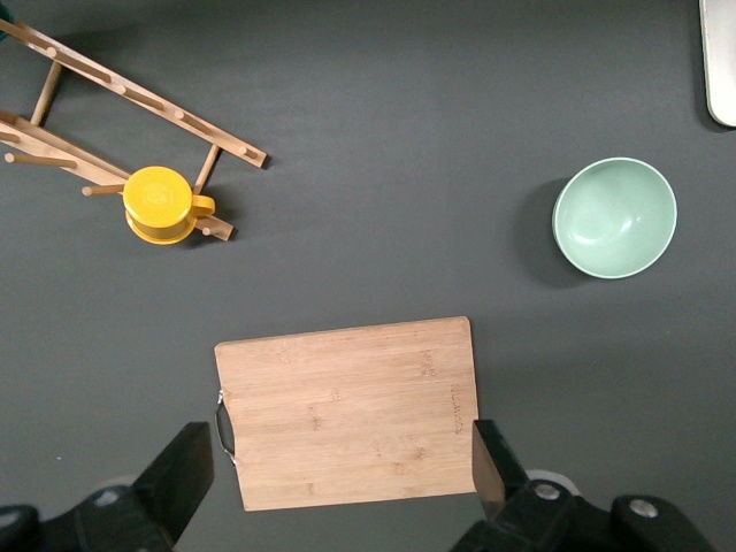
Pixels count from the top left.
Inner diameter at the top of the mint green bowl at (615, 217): 12 cm
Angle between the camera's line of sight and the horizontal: 82°
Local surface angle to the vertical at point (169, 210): 64°
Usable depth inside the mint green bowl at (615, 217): 4 cm
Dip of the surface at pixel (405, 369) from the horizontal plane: 1°
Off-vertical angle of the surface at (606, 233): 78°
